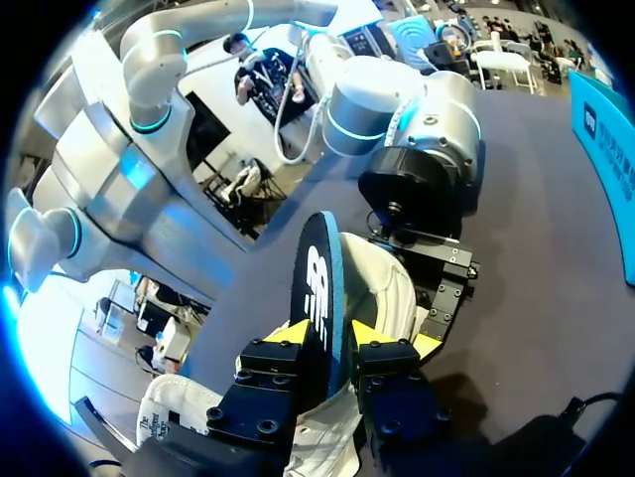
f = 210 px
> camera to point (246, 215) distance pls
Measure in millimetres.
Approximately 2157 millimetres.
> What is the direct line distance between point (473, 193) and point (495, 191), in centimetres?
Best guess: 3.4 centimetres.
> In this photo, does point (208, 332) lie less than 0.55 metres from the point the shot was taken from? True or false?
True
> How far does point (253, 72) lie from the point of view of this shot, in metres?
About 1.063 metres from the camera.
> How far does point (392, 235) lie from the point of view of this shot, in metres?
Looks like 0.179 metres.
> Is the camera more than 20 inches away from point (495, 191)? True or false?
False
